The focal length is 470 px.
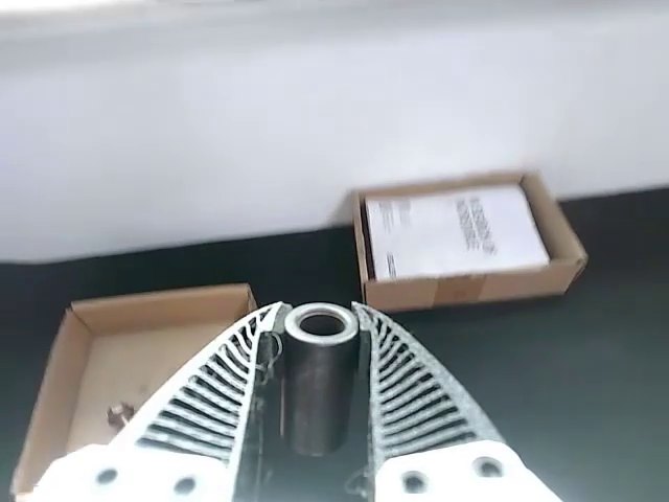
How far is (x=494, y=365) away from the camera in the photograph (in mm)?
404

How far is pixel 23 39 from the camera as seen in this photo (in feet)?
1.069

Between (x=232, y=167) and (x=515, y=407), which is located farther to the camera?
(x=232, y=167)

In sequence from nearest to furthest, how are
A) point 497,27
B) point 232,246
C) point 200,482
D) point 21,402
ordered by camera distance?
point 200,482, point 497,27, point 21,402, point 232,246

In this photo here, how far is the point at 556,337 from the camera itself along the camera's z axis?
41.6 cm

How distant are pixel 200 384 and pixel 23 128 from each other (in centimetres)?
38.7

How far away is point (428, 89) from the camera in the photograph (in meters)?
0.397

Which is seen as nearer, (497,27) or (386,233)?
(497,27)

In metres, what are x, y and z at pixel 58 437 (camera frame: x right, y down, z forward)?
(-0.227, 0.146, 0.369)

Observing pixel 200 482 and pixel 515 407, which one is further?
pixel 515 407

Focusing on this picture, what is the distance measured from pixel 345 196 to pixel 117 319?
24.4cm

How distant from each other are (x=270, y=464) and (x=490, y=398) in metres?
0.184

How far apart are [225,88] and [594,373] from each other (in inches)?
15.02

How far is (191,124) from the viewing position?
0.399 meters

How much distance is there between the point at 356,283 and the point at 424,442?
0.378 meters

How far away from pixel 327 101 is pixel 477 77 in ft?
0.413

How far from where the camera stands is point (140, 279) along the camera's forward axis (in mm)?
484

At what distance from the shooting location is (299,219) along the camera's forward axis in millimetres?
503

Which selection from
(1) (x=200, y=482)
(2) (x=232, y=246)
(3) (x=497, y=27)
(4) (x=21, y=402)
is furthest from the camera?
(2) (x=232, y=246)

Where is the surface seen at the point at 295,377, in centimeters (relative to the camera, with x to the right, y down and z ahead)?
(-1.3, 3.2, 11.9)

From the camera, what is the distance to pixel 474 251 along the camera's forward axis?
0.417 metres

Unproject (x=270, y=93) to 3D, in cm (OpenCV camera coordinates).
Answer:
(-6.3, -12.8, 38.4)

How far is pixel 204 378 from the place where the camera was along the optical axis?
0.328ft
